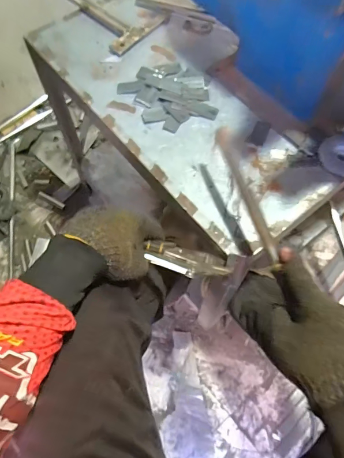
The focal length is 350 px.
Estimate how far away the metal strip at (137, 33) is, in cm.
67.8
